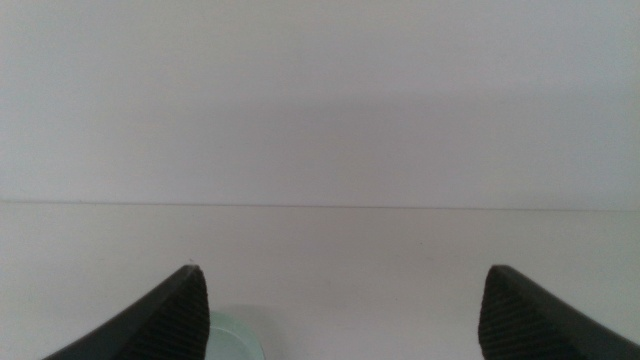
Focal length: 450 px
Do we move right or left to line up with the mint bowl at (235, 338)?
left

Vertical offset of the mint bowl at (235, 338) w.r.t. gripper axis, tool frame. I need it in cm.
down by 26.2

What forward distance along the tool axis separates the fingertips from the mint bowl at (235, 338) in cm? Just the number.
30.8

